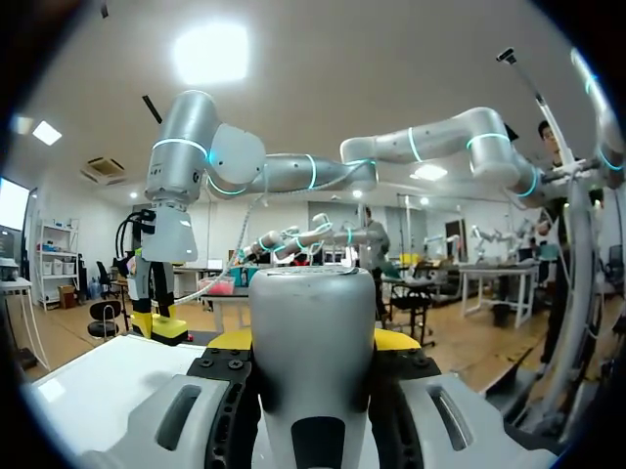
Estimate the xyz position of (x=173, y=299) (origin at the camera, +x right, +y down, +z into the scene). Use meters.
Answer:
(-0.250, 0.100, 0.286)

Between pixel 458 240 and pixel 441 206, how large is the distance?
3.267 feet

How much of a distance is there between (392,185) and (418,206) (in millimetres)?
958

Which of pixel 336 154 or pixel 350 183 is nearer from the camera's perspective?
pixel 350 183

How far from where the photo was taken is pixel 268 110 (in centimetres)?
199.4

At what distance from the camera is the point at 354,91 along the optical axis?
1.712 metres

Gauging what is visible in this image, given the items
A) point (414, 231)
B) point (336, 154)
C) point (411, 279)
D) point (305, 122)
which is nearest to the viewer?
point (411, 279)

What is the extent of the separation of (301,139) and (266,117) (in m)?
0.675

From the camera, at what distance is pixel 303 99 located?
1.845m

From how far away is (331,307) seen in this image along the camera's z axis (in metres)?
0.066

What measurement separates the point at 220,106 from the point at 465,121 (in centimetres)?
236.9

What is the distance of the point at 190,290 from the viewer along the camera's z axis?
4.030 meters

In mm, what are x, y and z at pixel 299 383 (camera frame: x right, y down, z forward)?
(-7, 53, 64)

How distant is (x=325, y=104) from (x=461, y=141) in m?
2.051

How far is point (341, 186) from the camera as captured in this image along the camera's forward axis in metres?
0.525

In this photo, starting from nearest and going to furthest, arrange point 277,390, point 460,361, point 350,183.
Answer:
point 277,390
point 350,183
point 460,361

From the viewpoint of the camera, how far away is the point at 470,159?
0.365m

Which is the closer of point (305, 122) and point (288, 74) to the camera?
point (288, 74)

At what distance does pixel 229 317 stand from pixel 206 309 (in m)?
0.745

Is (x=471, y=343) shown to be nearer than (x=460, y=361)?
No

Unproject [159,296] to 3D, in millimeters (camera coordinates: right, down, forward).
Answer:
(-263, 92, 263)

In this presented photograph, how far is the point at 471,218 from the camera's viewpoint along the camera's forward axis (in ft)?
13.996

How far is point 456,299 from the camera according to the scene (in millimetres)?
3555
